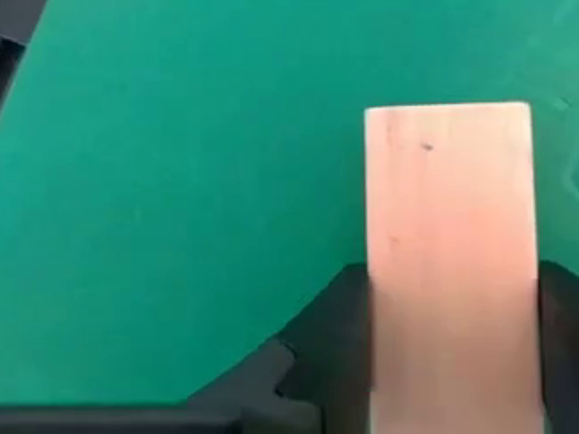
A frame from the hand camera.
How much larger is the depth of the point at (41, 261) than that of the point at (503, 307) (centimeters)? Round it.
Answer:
4cm
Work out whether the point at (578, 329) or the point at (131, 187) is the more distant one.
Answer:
the point at (131, 187)
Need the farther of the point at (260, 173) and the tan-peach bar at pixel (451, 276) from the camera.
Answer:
the point at (260, 173)
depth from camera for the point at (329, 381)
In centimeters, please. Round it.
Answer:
7cm
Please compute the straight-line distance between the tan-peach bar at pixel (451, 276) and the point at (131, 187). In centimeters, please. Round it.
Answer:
7cm
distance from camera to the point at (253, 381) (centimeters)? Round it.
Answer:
7cm
